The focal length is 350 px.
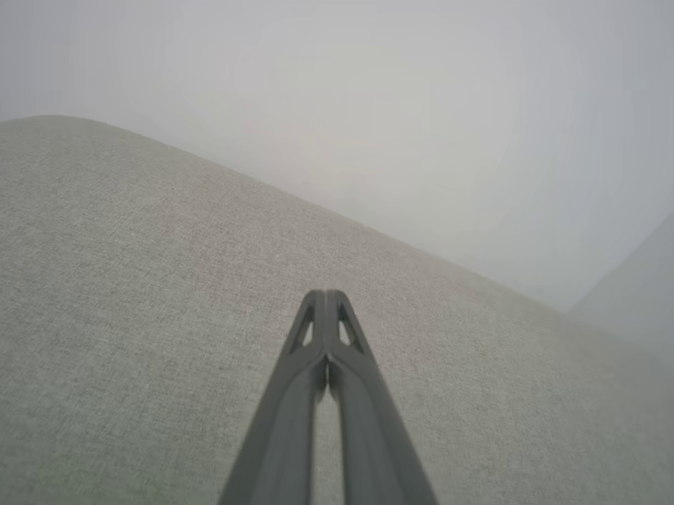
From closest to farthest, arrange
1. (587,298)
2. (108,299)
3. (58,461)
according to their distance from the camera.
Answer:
(58,461)
(108,299)
(587,298)

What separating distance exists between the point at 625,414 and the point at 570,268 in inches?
17.98

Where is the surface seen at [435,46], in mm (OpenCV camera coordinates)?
(153, -319, 514)

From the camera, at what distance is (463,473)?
223mm

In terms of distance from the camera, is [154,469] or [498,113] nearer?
[154,469]

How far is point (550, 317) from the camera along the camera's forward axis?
18.07 inches

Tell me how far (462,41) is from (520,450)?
54.0 centimetres

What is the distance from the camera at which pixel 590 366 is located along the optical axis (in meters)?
0.397

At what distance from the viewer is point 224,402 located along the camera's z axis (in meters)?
0.194

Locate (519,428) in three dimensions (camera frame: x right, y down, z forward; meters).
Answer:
(0.144, 0.139, 0.270)

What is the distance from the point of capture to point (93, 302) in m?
0.207

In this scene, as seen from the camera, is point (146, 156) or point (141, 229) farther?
point (146, 156)

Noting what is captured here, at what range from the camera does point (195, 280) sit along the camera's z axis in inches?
10.04

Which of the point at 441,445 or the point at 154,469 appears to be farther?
the point at 441,445

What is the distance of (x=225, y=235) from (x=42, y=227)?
13.4cm

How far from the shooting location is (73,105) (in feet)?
1.836

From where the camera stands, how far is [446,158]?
0.610 metres

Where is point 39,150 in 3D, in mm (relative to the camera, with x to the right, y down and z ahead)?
(-291, -100, 317)

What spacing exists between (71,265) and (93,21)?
50.2 cm

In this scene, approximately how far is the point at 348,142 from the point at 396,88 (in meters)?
0.115

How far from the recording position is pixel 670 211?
662 mm

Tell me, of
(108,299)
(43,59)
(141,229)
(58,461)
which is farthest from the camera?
(43,59)

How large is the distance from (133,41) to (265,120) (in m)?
0.234
